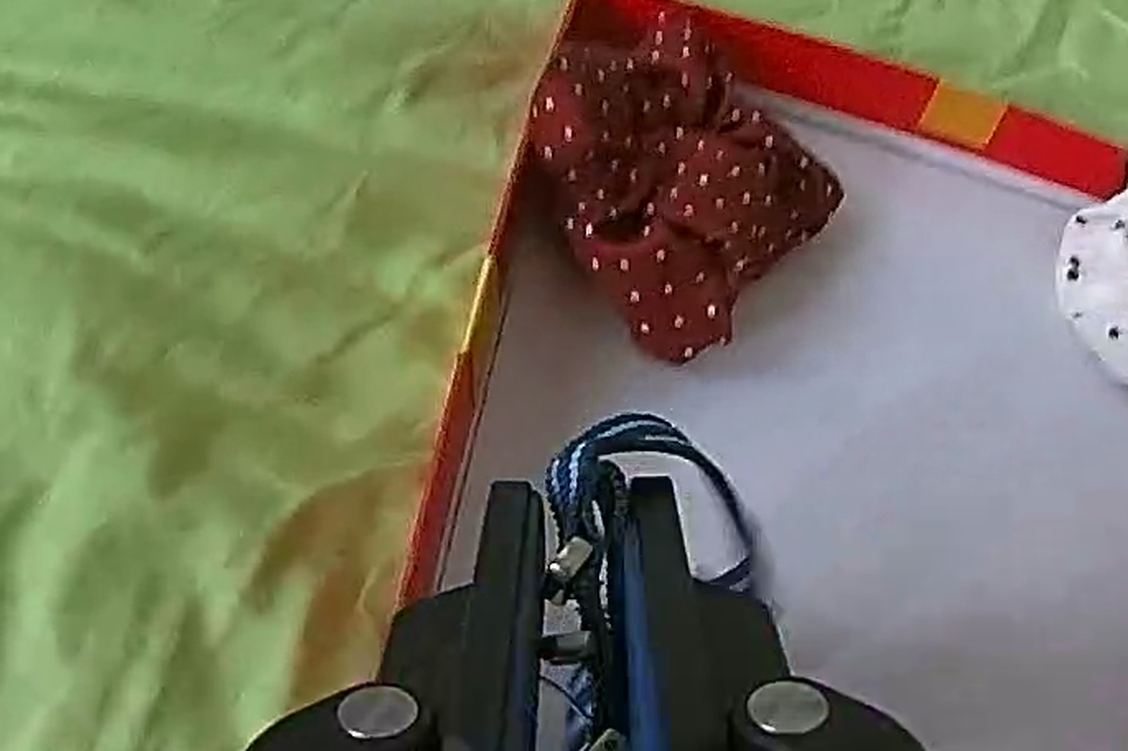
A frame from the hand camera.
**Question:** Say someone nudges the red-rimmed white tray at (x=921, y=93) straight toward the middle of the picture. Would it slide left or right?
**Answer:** left

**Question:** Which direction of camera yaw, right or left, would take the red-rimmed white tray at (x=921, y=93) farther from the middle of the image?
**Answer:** left

